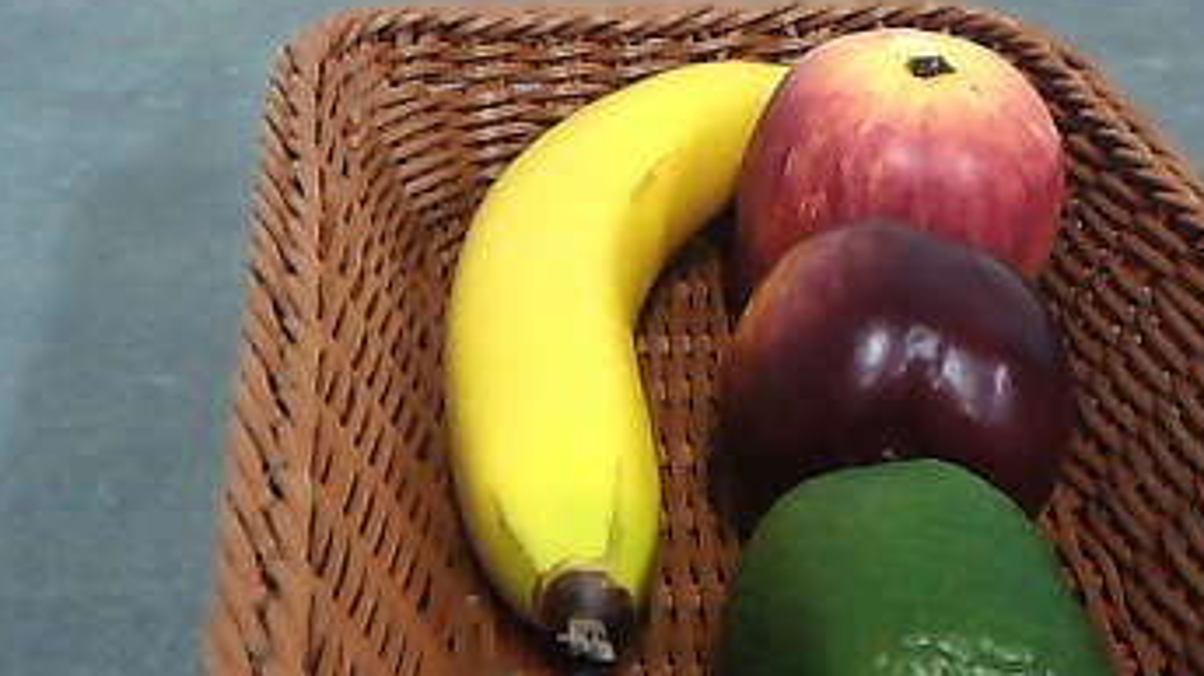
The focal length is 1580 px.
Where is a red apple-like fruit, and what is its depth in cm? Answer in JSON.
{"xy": [904, 145], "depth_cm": 32.1}
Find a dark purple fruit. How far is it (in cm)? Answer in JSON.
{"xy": [897, 352], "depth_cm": 27.4}
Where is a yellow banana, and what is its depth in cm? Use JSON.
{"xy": [561, 345], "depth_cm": 29.1}
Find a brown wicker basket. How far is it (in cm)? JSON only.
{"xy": [327, 555], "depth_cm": 23.5}
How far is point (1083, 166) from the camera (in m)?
0.35
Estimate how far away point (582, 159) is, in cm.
34.8
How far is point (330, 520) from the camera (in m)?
0.24
